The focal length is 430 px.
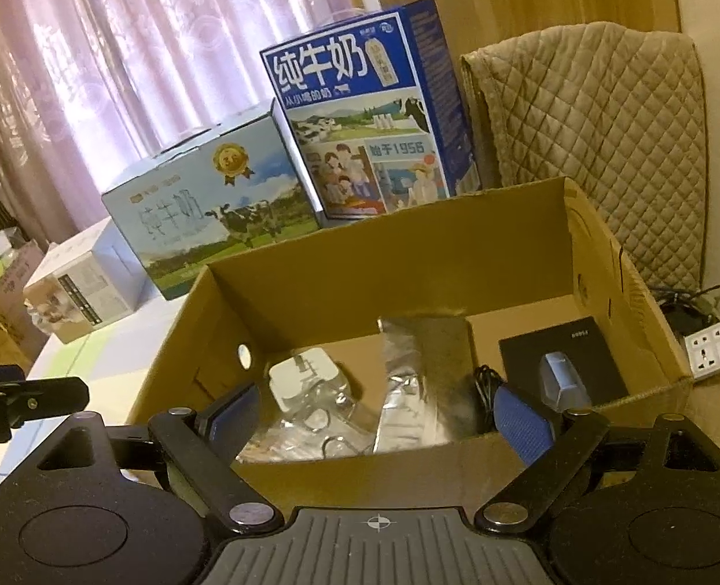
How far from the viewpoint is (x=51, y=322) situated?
0.617 metres

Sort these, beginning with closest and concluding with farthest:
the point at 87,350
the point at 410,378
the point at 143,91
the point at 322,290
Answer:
the point at 410,378
the point at 322,290
the point at 87,350
the point at 143,91

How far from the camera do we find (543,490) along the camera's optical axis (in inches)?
2.42

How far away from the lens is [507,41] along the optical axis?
1.627ft

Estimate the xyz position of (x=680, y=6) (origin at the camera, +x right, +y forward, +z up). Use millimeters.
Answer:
(521, 443, 471)

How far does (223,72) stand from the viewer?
1.282 m

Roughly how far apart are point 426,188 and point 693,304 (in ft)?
1.880

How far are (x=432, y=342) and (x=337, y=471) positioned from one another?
16.7cm

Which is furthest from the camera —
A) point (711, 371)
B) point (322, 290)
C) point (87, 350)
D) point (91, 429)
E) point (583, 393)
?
point (87, 350)

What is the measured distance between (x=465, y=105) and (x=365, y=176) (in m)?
0.166

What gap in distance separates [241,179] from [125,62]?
44.36 inches

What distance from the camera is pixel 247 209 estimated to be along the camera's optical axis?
56.6cm

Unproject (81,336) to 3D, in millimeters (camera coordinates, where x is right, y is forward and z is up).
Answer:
(-488, 646, -78)

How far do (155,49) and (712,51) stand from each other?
1.532 m

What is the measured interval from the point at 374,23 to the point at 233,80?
109.4 cm

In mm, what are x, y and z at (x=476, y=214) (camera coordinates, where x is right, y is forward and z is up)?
(93, 336, 62)

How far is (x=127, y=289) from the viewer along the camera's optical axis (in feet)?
2.118

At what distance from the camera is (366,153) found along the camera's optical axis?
0.534m

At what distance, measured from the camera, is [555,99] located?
1.718ft

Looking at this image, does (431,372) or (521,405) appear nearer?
(521,405)

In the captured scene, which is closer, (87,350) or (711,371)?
(711,371)

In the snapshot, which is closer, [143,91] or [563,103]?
[563,103]

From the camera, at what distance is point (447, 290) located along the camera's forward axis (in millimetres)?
388
